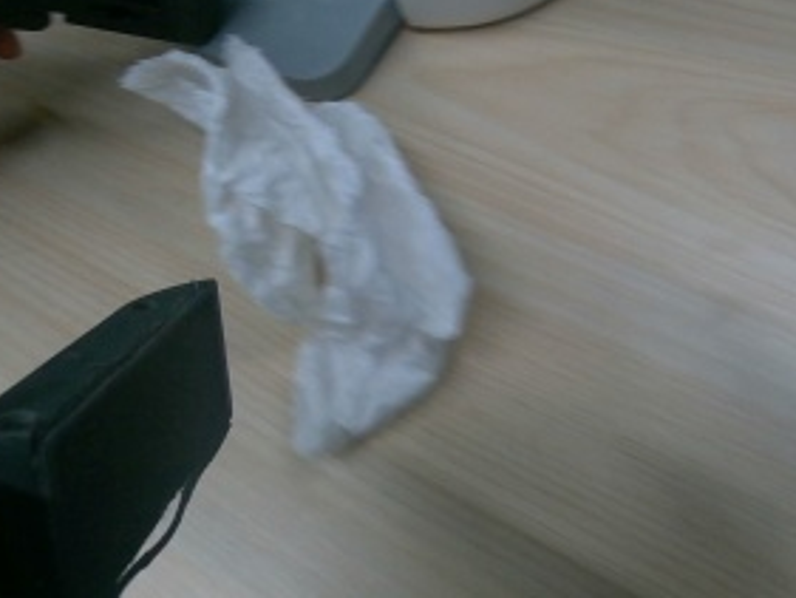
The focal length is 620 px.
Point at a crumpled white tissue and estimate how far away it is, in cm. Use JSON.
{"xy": [335, 259], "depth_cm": 12.1}
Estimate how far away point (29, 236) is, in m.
0.170
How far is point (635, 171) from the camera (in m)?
0.154
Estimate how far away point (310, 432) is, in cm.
13.1
